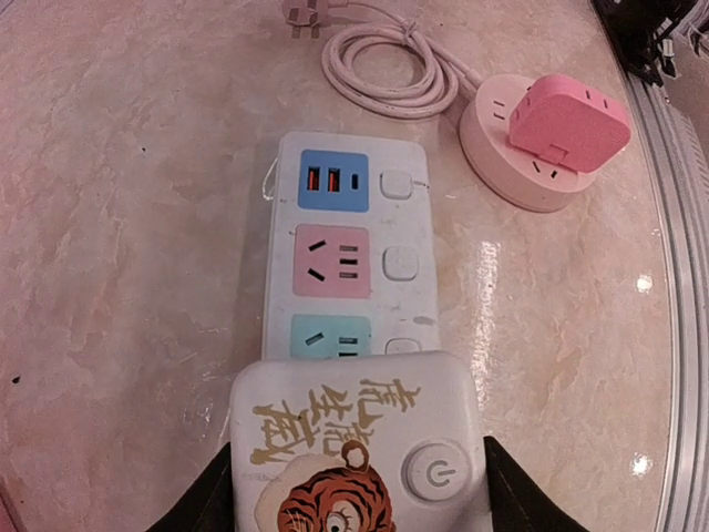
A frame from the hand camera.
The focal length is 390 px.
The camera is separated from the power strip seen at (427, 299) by 174 mm.
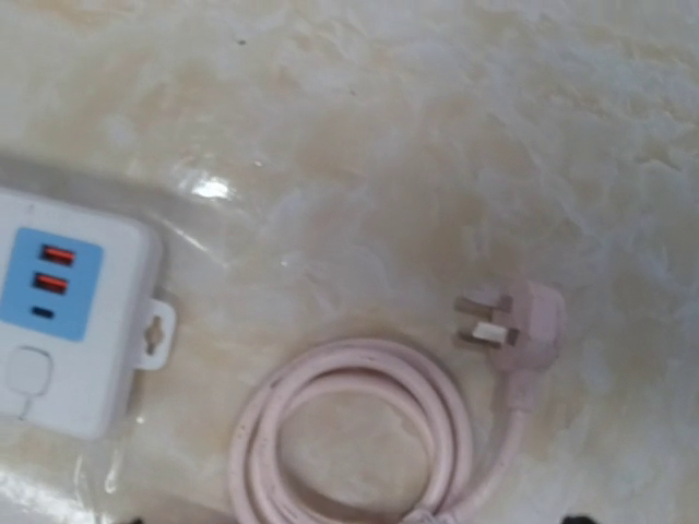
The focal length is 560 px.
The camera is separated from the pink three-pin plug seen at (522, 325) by 202 mm.
